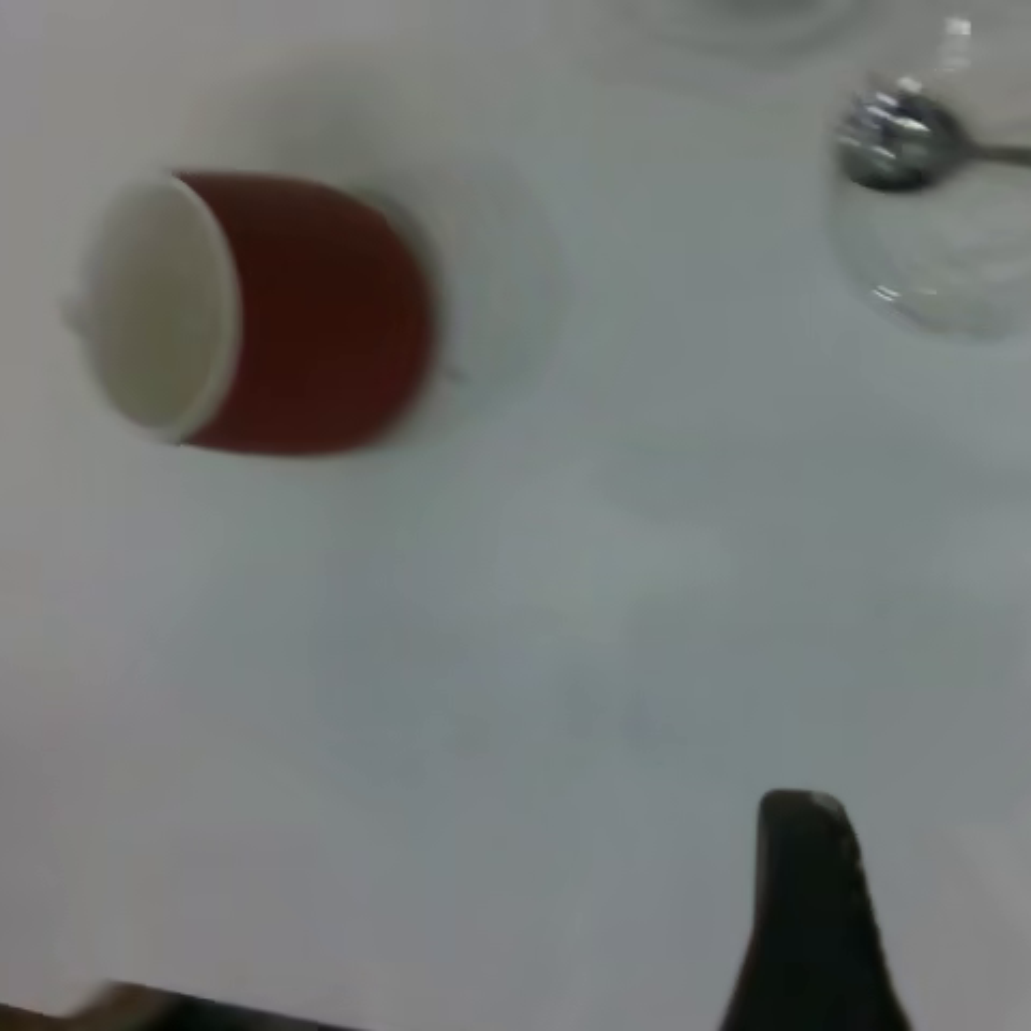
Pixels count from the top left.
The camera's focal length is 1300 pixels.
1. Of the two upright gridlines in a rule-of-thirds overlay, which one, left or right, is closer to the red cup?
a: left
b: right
a: left
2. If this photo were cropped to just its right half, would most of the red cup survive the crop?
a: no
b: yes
a: no
